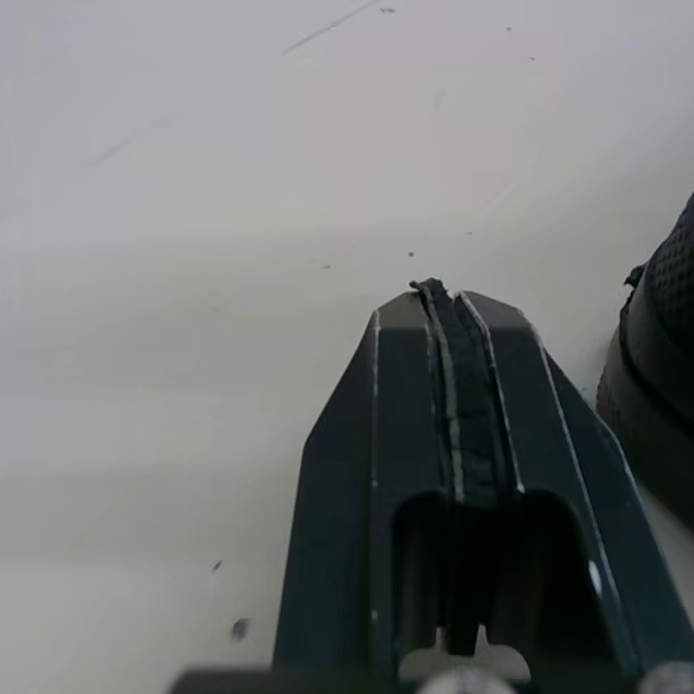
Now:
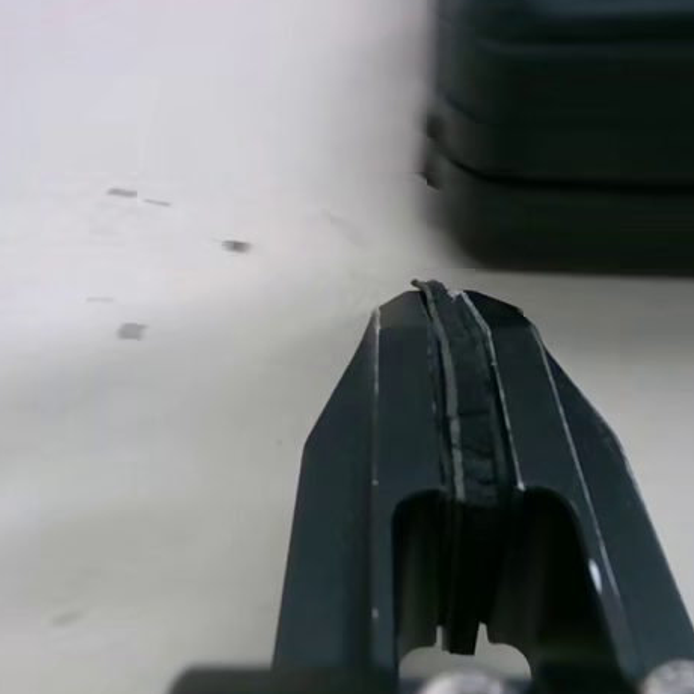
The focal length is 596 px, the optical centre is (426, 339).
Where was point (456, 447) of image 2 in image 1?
on the gripper
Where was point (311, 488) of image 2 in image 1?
on the gripper
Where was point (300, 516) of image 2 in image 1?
on the gripper
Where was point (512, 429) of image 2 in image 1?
on the gripper
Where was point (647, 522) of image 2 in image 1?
on the gripper
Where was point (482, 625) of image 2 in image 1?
on the gripper
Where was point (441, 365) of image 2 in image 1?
on the gripper
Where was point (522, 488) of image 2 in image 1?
on the gripper
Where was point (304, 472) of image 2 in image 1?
on the gripper
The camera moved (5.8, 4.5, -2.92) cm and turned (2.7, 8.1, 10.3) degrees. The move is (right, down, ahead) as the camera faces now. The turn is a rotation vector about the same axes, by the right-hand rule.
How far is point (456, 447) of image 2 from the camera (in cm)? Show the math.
In image 1: it moves with the camera, so can't triangulate
Depth by eye ≈ 6.0 cm
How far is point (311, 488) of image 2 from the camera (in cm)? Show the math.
In image 1: it moves with the camera, so can't triangulate
Depth by eye ≈ 5.8 cm
